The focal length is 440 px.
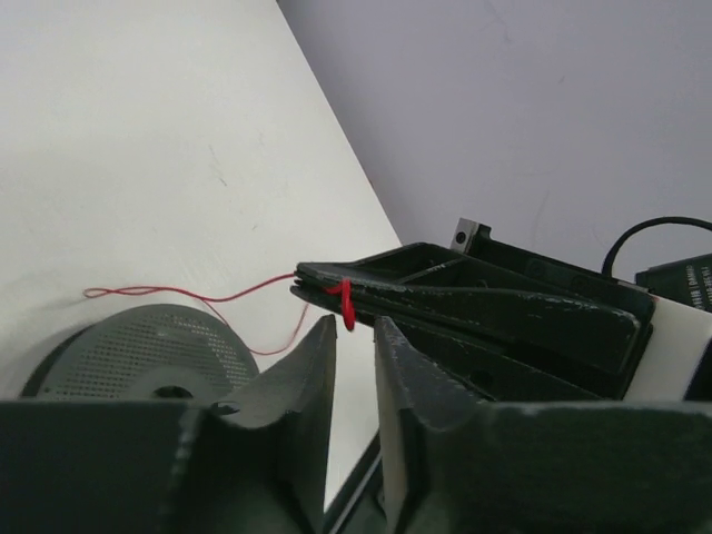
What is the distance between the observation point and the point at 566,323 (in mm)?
162

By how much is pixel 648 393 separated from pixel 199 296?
17.08 inches

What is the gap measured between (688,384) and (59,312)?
0.446 meters

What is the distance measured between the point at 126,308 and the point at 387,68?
1.842ft

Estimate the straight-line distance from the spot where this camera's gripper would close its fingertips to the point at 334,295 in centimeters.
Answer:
2.2

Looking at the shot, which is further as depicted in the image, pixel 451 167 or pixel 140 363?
pixel 451 167

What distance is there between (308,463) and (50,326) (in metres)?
0.406

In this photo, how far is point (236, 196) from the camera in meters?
0.558

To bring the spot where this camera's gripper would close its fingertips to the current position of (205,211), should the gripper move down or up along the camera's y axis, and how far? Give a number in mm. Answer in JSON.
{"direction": "up", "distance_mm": 91}

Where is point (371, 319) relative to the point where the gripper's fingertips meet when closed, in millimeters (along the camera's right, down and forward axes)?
(7, 1, 21)

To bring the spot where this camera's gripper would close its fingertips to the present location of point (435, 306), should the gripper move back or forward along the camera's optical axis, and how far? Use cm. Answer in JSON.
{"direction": "forward", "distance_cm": 1.9}

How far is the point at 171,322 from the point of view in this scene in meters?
0.390

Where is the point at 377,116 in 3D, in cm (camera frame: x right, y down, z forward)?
(3.4, -28.2, 78.1)

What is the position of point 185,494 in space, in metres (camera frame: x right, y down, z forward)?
(-0.012, 0.015, 0.030)

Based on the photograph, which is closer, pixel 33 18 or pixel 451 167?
pixel 33 18

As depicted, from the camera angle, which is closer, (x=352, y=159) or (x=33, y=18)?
(x=33, y=18)

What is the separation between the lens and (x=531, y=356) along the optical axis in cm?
17.0

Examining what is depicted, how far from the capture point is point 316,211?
66.2 centimetres

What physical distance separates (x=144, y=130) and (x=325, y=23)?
418 millimetres

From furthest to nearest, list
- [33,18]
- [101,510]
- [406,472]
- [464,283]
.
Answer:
[33,18], [464,283], [406,472], [101,510]

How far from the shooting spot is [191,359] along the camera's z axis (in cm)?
39.5

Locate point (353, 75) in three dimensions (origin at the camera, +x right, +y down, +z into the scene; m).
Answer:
(-0.009, -0.350, 0.766)

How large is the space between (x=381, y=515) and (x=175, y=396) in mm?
374

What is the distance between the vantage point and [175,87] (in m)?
0.530

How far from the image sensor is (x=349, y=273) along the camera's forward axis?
17.3 cm

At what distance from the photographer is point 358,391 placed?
2.091 feet

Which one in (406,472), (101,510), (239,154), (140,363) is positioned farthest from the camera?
(239,154)
